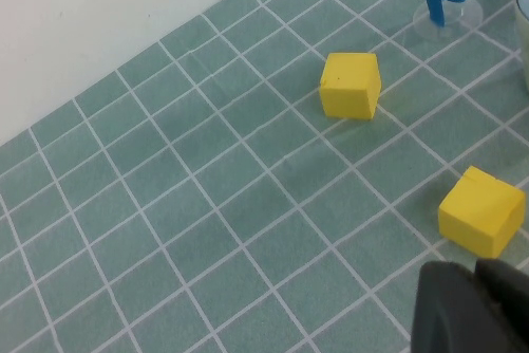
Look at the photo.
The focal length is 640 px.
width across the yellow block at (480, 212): 1.8 in
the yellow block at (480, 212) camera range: 14.9 in
